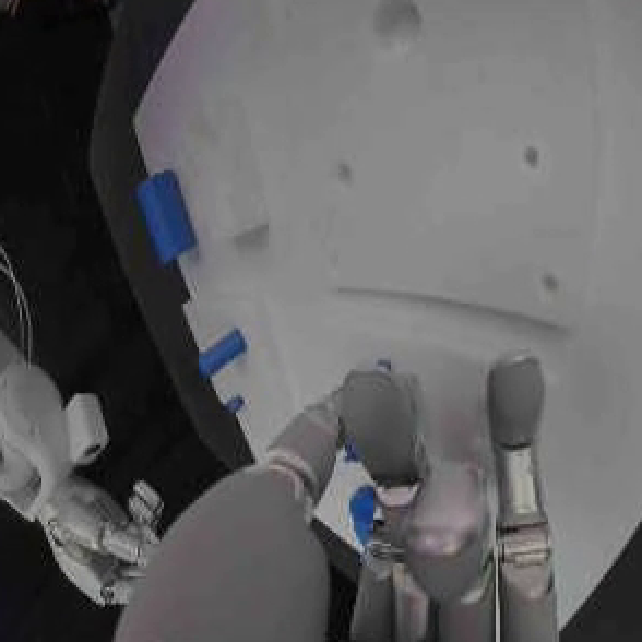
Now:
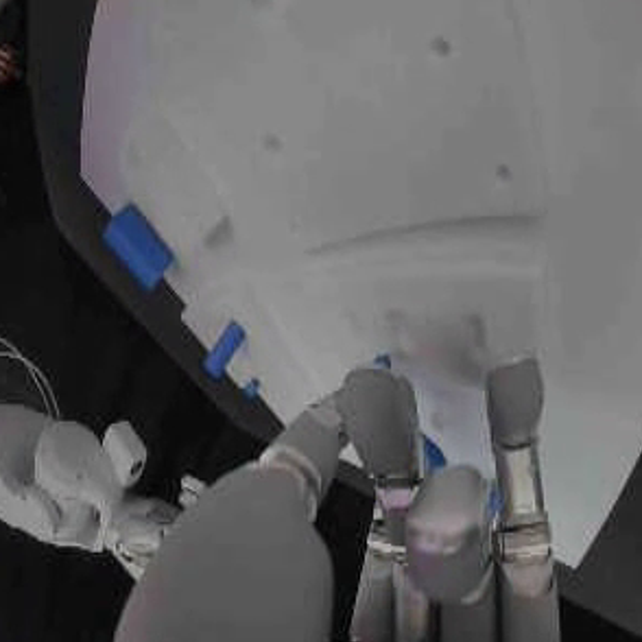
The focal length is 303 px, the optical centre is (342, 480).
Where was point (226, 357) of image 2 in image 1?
[218, 363]
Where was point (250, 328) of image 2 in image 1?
[251, 344]
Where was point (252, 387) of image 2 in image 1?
[234, 405]
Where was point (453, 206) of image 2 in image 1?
[493, 295]
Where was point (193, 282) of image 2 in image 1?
[207, 276]
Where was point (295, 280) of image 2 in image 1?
[315, 313]
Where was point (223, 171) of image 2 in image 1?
[281, 178]
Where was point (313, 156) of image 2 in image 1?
[376, 200]
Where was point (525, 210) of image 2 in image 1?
[556, 319]
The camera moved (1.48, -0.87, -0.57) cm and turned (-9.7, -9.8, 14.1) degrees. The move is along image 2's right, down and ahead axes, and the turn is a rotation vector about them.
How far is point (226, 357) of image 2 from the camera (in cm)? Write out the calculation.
Same point in image 1: (218, 363)
Lens distortion: too large to triangulate
Estimated depth ~ 21.0 cm
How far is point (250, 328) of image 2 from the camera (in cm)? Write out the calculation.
Same point in image 1: (251, 344)
Lens distortion: too large to triangulate
Estimated depth ~ 21.6 cm
